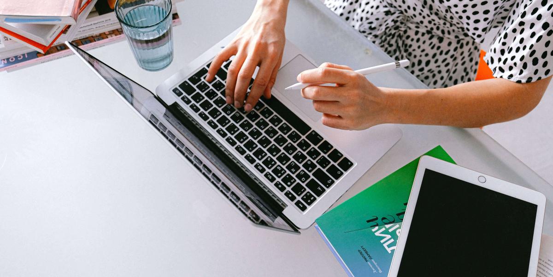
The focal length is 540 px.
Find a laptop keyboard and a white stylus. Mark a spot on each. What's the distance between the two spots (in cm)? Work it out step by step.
Laptop keyboard: at (268, 140), depth ~ 67.7 cm
White stylus: at (360, 72), depth ~ 66.4 cm
Gap across the image ~ 14.0 cm
Depth gap = 67.7 - 66.4 = 1.3 cm
Straight-line distance = sqrt(gap across the image**2 + depth gap**2) = sqrt(14.0**2 + 1.3**2) = 14.1 cm
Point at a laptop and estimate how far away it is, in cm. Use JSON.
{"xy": [256, 140], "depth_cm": 67.7}
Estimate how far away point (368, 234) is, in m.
0.637
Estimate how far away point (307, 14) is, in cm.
78.9
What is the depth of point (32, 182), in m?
0.674
